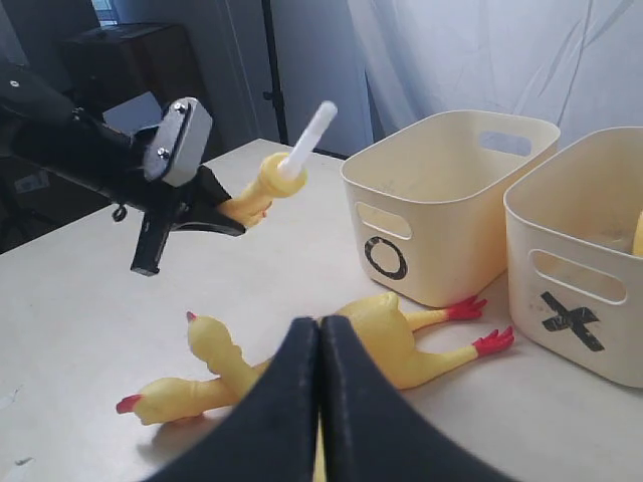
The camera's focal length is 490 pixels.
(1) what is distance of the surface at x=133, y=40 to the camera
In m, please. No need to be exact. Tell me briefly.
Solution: The surface at x=133, y=40 has a depth from the camera of 1.85 m.
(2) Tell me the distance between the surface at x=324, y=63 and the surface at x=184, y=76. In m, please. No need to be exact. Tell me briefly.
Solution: Taking depth into account, the surface at x=324, y=63 and the surface at x=184, y=76 are 0.85 m apart.
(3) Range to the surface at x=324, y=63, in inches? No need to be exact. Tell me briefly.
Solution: Looking through the camera, the surface at x=324, y=63 is about 56 in away.
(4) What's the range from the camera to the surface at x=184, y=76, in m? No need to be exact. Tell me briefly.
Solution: The camera is separated from the surface at x=184, y=76 by 2.04 m.
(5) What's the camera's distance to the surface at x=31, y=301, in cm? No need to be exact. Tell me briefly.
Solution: Along the camera's viewing axis, the surface at x=31, y=301 is 71 cm out.
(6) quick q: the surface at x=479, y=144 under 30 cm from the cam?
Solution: No.
